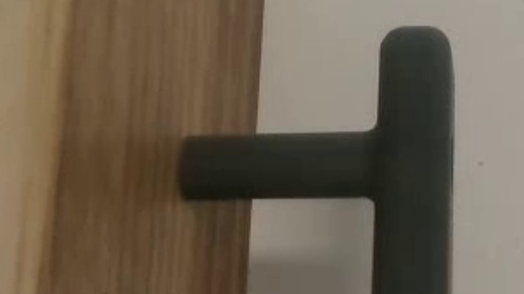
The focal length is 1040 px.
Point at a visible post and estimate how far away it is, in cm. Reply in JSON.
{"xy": [277, 168], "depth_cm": 20.9}
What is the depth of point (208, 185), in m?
0.21
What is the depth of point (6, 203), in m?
0.15
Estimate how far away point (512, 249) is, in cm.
26.0
